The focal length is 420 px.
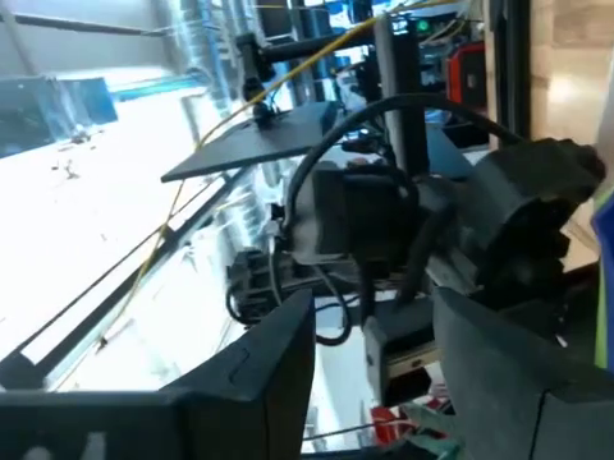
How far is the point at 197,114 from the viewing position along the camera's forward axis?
4261 mm

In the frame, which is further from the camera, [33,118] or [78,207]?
[78,207]

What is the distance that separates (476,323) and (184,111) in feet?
14.56

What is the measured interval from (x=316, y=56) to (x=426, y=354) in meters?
1.00

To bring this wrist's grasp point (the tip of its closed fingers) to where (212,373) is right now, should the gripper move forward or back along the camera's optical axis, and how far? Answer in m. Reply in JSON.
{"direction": "back", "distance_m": 0.045}

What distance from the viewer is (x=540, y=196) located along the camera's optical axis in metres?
0.18

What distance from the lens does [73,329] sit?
1681mm

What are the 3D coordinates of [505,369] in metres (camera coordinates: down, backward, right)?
(0.024, -0.068, 0.034)

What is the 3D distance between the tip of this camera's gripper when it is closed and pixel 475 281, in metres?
0.11

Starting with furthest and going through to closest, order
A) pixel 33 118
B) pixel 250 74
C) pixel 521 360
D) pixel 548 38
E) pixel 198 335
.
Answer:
1. pixel 198 335
2. pixel 33 118
3. pixel 250 74
4. pixel 548 38
5. pixel 521 360

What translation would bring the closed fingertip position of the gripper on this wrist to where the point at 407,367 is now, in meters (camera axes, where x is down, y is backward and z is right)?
(0.048, -0.091, 0.030)

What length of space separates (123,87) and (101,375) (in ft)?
6.58

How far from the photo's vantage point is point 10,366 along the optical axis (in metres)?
1.44

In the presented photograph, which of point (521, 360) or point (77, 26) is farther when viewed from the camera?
point (77, 26)

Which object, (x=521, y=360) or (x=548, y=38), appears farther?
(x=548, y=38)

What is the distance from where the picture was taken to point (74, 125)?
2.45 meters

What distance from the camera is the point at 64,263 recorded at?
2.61 metres

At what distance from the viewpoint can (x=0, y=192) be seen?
2288mm

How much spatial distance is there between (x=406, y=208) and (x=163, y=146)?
3818 millimetres

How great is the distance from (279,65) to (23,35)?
223.0 centimetres

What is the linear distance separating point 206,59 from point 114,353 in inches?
113.00

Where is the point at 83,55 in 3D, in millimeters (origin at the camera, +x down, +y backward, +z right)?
(-1265, -3114, -1606)

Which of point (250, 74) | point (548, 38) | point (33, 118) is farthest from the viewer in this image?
point (33, 118)

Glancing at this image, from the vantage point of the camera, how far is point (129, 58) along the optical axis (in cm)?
360.2

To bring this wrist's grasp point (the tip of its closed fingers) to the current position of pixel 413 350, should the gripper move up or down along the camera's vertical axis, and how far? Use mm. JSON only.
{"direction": "down", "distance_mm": 39}

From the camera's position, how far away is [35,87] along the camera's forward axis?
87.44 inches

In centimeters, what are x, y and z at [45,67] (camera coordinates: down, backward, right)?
(-105.5, -279.7, -168.1)
